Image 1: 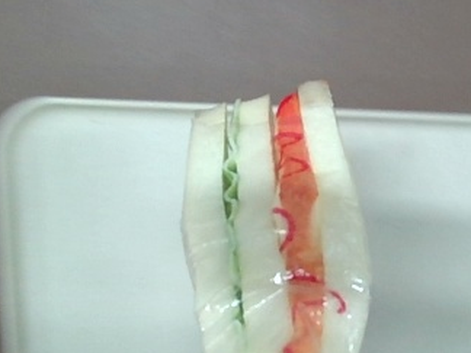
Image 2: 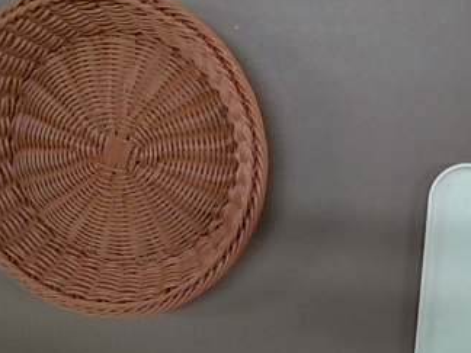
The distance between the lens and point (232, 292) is 56.4 centimeters.
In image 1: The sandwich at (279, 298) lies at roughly 13.7 centimeters from the camera.
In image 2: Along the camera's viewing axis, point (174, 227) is 55.4 centimeters out.
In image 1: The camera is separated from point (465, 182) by 31.6 centimeters.
